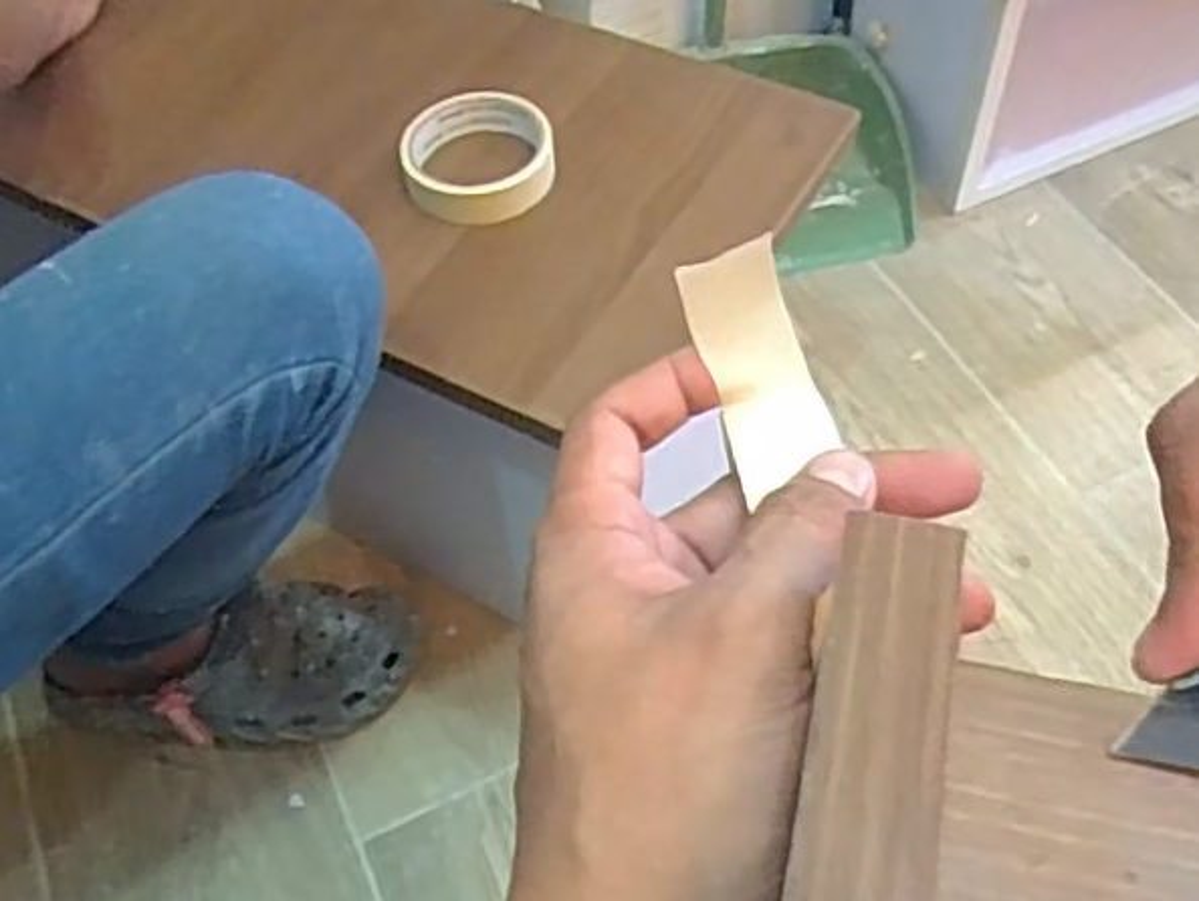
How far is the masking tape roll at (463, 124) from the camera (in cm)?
73.1
